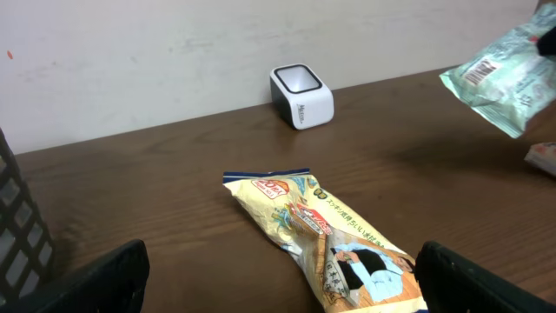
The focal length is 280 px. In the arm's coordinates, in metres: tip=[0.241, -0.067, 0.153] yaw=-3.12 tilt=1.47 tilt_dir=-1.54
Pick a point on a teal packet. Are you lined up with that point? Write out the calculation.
Teal packet: pixel (502, 83)
Going straight down, the gripper lands: below the picture
Offset right in the picture ≈ 0.195 m
Offset up in the picture ≈ 0.179 m
Picture right, in the arm's axes = (cos(yaw), sin(yaw)) = (cos(-3.12), sin(-3.12)) = (-1.000, -0.022)
Picture up, in the arm's axes = (-sin(yaw), cos(yaw)) = (0.022, -1.000)
Move = offset right × picture right + offset up × picture up = 0.195 × (-1.000, -0.022) + 0.179 × (0.022, -1.000) = (-0.191, -0.183) m
Goal = tip + move = (0.241, -0.067) + (-0.191, -0.183) = (0.050, -0.250) m
Length of the move = √((-0.191)² + (-0.183)²) = 0.265 m
Lined up (within 0.02 m)? 0.265 ≥ 0.02, so no
